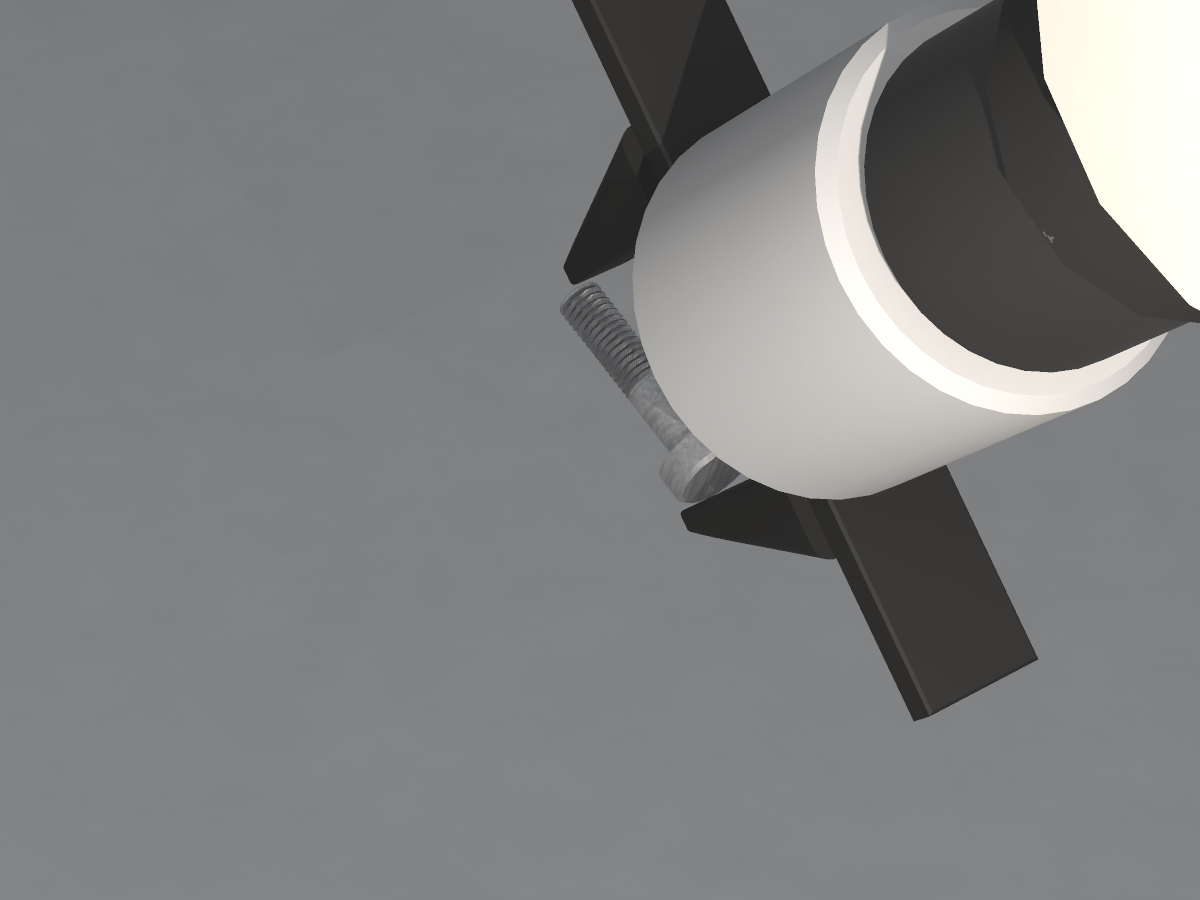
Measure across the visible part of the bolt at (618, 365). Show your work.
Physical size ~ 4.1 cm
Edge pixels: (567, 296), (714, 494)
Size in the image = sqrt((714 - 567)**2 + (494 - 296)**2) = 247 px
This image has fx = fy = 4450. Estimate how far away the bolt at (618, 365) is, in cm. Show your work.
Depth = focal length * physical size / size in the image = 4450 * 4.1 / 247 = 73.9 cm
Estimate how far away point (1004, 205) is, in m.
0.58
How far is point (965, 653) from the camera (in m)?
0.68
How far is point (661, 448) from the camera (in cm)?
295.4
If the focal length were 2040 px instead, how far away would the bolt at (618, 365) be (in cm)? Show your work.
Depth = focal length * physical size / size in the image = 2040 * 4.1 / 247 = 33.9 cm
